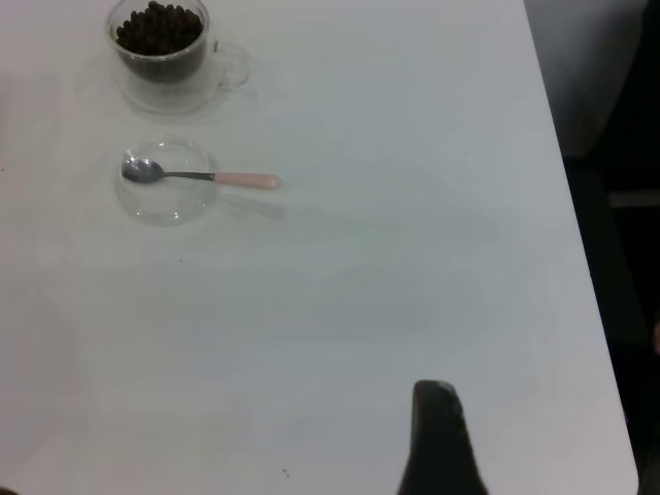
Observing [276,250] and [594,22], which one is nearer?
[276,250]

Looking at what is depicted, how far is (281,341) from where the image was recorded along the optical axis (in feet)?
1.58

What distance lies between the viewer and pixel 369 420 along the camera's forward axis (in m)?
0.46

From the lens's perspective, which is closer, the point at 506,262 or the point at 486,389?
the point at 486,389

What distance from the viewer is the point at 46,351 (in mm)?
473

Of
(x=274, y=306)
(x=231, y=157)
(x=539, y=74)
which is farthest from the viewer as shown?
(x=539, y=74)

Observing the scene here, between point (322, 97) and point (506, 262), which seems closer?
point (506, 262)

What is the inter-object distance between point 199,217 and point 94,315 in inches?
4.57

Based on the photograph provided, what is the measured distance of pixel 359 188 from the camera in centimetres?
55.5

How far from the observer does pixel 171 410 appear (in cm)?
45.4

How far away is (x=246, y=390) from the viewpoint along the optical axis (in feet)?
1.52

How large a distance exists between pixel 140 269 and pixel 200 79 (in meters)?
0.20

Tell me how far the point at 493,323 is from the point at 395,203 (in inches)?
5.21

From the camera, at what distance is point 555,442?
1.489ft

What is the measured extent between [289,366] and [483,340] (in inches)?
5.97

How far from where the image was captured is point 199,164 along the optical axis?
1.840ft

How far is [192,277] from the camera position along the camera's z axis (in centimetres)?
50.7

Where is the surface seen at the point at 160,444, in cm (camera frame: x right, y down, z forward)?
(-11.5, 13.4, 44.3)

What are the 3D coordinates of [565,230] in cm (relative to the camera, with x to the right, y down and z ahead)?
(20.6, -2.0, 54.1)

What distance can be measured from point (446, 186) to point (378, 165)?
6.3 cm

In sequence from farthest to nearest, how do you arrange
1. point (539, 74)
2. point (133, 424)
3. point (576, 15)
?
point (576, 15) > point (539, 74) > point (133, 424)

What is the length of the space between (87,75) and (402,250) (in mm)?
347

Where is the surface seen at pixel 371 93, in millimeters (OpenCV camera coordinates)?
(45, -155, 608)
